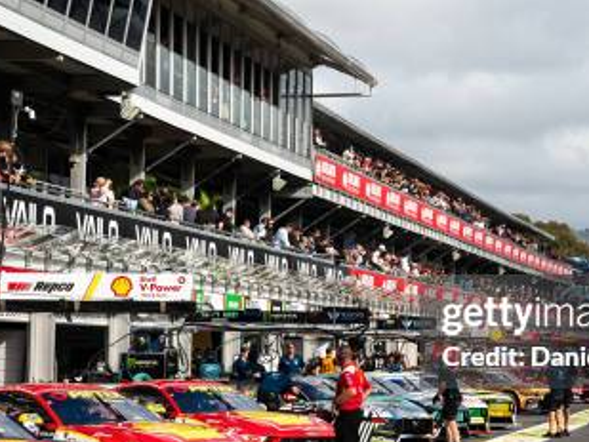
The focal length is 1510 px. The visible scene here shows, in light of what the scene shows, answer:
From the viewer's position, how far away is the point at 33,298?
67.6ft

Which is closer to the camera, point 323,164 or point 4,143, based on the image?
point 4,143

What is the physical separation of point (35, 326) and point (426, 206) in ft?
140

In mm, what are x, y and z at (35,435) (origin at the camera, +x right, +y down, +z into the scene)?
(-2336, 1932, 13675)

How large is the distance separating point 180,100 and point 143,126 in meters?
1.30

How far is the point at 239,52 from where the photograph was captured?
49.1m

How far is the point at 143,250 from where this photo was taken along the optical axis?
33464 mm

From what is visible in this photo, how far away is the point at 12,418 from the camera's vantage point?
13.9 m

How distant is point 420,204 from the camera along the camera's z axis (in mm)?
74170

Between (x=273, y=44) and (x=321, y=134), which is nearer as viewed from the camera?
(x=273, y=44)

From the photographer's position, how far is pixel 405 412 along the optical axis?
81.0 ft

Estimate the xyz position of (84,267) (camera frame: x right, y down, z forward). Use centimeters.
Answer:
(-451, 100, 3258)

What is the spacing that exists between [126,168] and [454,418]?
83.5 feet

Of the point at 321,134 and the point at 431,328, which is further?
the point at 321,134

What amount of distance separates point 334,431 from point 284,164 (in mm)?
35445

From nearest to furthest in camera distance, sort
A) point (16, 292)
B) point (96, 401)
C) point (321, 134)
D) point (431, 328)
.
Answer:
1. point (96, 401)
2. point (16, 292)
3. point (431, 328)
4. point (321, 134)

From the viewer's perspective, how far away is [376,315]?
38.7 metres

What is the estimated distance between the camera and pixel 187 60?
146 feet

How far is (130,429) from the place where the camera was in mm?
15693

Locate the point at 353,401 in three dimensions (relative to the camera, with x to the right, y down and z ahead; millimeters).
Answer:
(649, 1978, 16613)

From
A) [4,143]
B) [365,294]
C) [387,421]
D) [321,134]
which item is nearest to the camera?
[387,421]

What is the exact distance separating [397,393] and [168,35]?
59.2ft

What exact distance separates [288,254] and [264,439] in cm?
3037
